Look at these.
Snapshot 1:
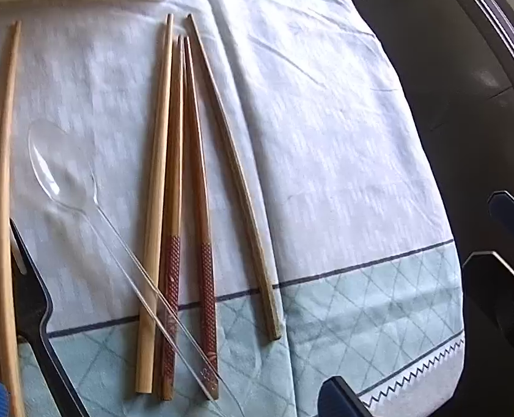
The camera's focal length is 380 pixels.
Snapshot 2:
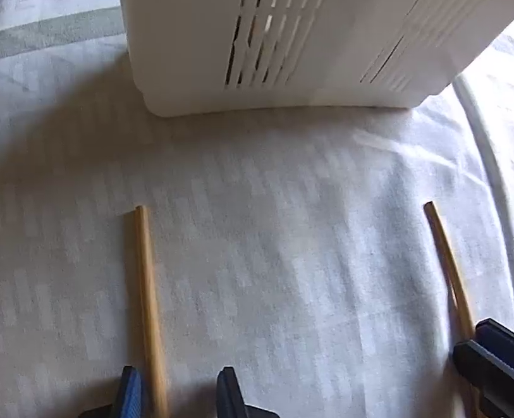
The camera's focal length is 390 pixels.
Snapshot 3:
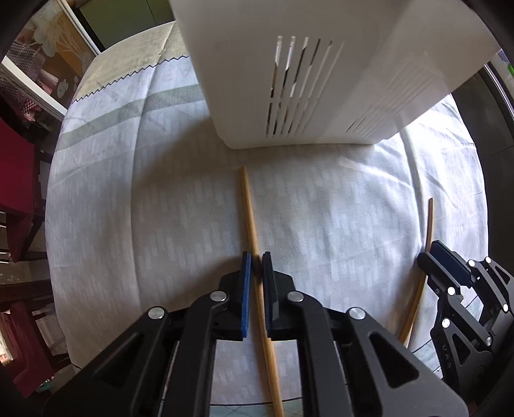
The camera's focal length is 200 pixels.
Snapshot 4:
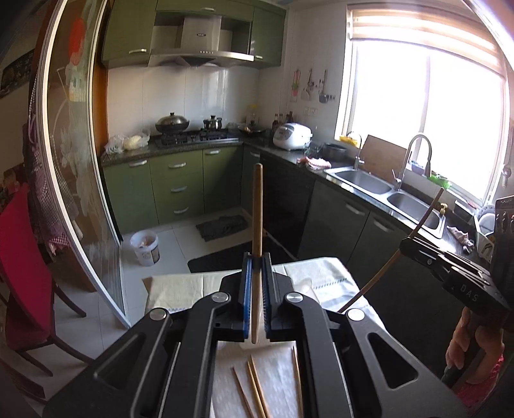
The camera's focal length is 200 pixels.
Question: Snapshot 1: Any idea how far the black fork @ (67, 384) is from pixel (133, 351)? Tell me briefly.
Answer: 0.040m

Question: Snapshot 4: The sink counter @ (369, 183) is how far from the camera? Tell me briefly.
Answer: It's 1.188m away.

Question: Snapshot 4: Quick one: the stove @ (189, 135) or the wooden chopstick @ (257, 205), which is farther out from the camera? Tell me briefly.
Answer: The stove is further.

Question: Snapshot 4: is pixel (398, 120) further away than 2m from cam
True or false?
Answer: False.

